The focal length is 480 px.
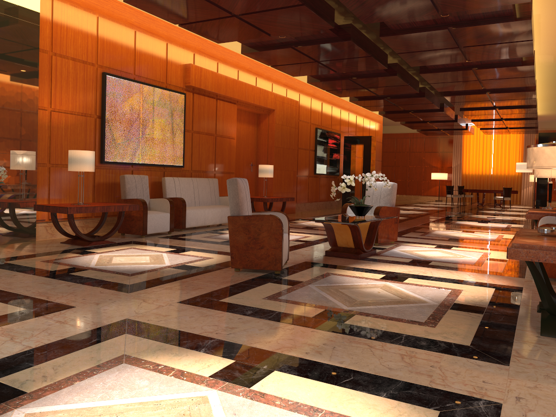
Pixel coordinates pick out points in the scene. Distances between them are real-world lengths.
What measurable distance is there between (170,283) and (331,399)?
249cm

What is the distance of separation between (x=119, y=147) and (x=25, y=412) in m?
6.44

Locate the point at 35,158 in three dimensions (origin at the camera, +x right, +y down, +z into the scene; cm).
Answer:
(-335, -42, 666)

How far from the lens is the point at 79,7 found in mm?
7272

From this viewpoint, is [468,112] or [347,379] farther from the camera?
[468,112]

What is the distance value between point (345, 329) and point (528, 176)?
24.2m

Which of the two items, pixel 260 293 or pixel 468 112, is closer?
pixel 260 293

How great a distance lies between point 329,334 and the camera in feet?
9.90

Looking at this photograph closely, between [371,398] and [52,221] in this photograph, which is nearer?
[371,398]

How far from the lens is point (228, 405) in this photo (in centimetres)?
204

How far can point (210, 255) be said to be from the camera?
5.92 meters

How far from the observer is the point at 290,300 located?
3836mm

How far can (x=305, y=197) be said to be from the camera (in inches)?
569

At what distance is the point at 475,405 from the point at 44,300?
9.95 feet

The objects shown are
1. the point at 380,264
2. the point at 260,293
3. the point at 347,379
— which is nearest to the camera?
the point at 347,379

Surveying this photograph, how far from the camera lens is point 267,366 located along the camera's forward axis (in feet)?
8.12

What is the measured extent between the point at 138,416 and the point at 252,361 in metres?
0.74

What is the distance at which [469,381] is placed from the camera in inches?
92.8

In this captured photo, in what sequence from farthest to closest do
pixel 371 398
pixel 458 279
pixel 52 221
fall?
pixel 52 221 > pixel 458 279 > pixel 371 398

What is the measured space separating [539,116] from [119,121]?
2054 centimetres

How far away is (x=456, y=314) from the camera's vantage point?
11.7 ft

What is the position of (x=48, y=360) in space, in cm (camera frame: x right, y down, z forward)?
(-118, 88, 248)

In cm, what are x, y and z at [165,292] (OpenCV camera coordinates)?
(-93, 86, 397)
